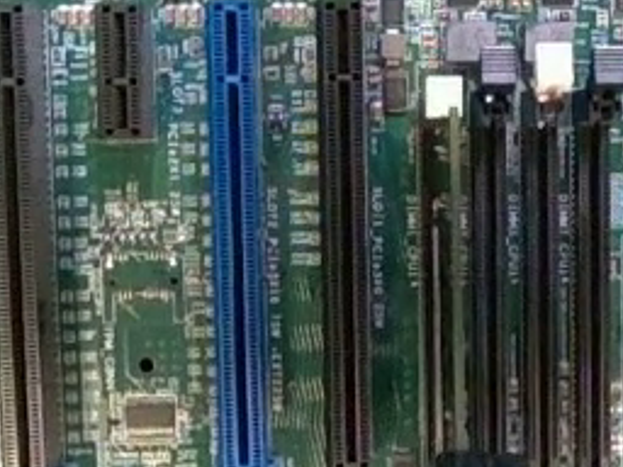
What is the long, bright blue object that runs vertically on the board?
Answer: A PCI Express expansion slot.
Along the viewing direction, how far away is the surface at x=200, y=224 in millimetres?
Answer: Approximately 192 mm
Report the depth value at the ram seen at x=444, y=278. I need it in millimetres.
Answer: Approximately 189 mm
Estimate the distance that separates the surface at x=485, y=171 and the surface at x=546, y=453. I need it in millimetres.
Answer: Approximately 58 mm
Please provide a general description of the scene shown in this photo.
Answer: The photo shows a close view of a green computer circuit board. Several long expansion slots run vertically across it, most of them dark and one of them blue, with small electronic components between them. On the right are memory slots with latches at their upper ends.
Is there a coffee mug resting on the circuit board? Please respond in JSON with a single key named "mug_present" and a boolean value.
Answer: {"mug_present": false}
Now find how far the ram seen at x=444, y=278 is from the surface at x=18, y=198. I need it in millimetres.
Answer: Approximately 83 mm
